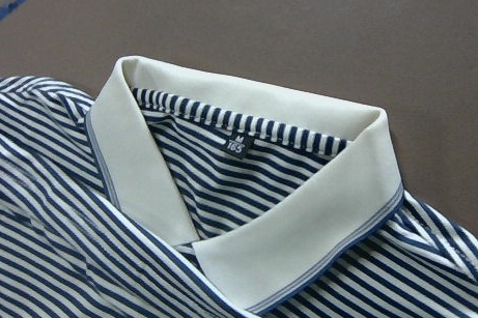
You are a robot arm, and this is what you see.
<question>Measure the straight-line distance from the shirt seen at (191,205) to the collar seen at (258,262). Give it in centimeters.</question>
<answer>5.2</answer>
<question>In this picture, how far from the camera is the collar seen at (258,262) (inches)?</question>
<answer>9.4</answer>
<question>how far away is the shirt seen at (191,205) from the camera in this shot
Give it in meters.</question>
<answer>0.265</answer>
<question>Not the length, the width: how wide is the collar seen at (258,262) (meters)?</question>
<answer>0.109</answer>
